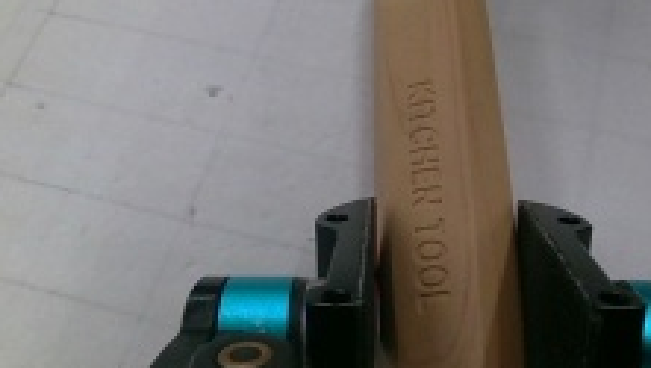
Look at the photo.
Question: Calculate the distance from the pale wooden handle near (443, 166) to the spot at (189, 95).
Answer: 0.065 m

Question: Straight-line distance, the spot at (543, 189) to the spot at (569, 189)?
Answer: 0.005 m

Question: Find the distance between the pale wooden handle near (443, 166) and the camera.
Answer: 0.090 m

Question: Work out how far the spot at (569, 189) is from the camera's viewpoint.
Answer: 0.119 m

